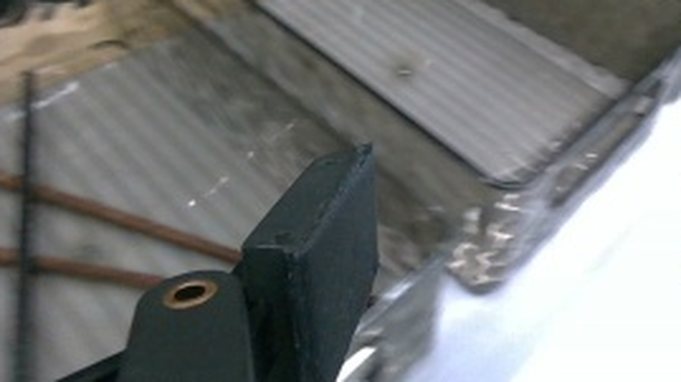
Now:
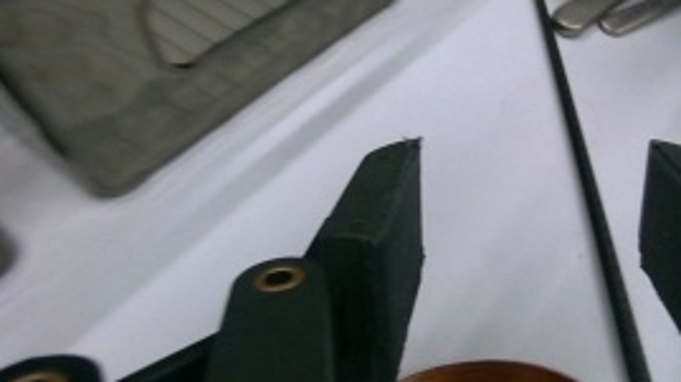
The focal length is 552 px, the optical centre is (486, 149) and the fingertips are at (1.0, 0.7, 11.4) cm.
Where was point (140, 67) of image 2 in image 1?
[542, 212]
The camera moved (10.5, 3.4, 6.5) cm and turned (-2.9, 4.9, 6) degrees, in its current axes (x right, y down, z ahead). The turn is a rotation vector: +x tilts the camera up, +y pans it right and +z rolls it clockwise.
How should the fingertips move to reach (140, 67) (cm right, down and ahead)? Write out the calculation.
Same point in image 1: (542, 212)
Lens distortion: small
With the camera's turn undone = (542, 212) rotated by (2.9, -4.9, -6) degrees = (499, 180)
Shift in x = 499 - 140 = 359 px
Pixels from centre = 499 - 486 = 13 px
Depth = (focal length × move right - pixels from centre × move ahead) / shift = (552 × 10.5 - 13 × 6.5) / 359 = (5796 - 84.5) / 359 = 5711.5 / 359 = 15.9 cm
Right of the camera = (x - centre x) × depth / focal length = (140 - 486) × 15.9 / 552 = -10.0 cm
Down from the camera = (y - centre y) × depth / focal length = (67 - 149) × 15.9 / 552 = -2.4 cm
From the fingertips = (right, down, depth) - fingertips = (-10.0, -2.4, 15.9) - (1.0, 0.7, 11.4) = (-11.0, -3.1, 4.5) cm
Between the fingers? no
